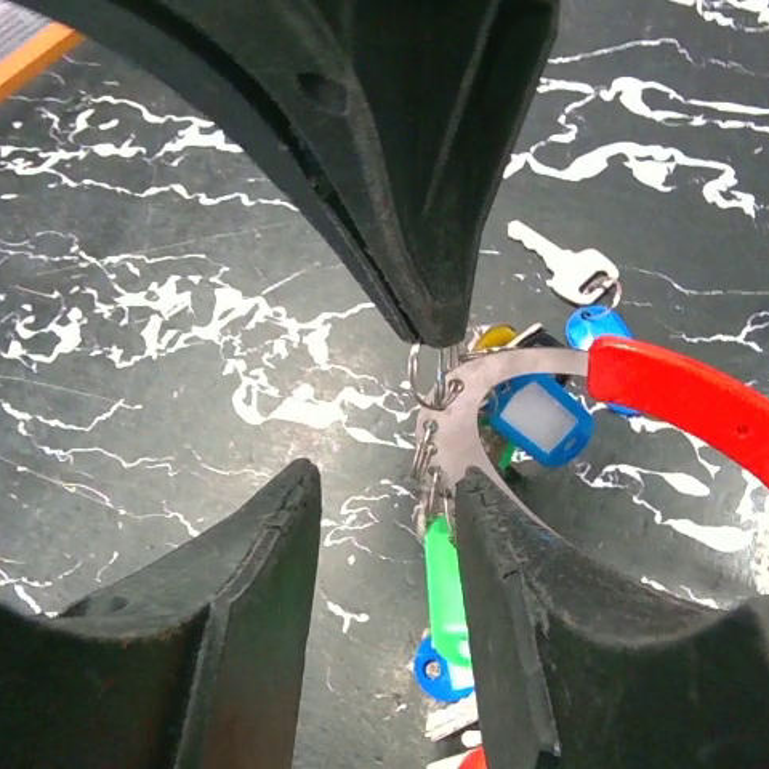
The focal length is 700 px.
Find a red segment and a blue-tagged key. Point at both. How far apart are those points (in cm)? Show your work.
Red segment: pixel (646, 377), depth ≈ 16.1 cm
Blue-tagged key: pixel (537, 415), depth ≈ 19.6 cm
Gap across the image ≈ 2.1 cm
Depth gap = 19.6 - 16.1 = 3.5 cm
Total distance = √(gap across the image² + depth gap²) = √(2.1² + 3.5²) = 4.1 cm
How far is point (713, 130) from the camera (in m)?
0.30
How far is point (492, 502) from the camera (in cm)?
11.3
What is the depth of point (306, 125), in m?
0.12
